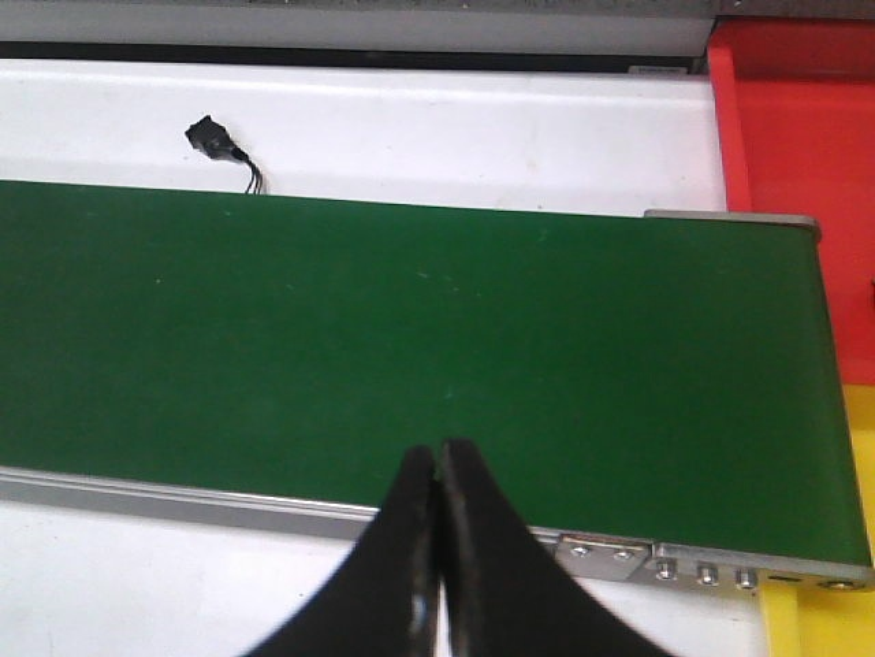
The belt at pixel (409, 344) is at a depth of twenty-nine centimetres.
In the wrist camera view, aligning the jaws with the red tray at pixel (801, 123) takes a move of twenty-two centimetres right and three centimetres up.
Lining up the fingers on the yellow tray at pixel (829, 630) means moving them sixteen centimetres right and sixteen centimetres down.
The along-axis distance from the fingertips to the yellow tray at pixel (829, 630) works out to twelve centimetres.
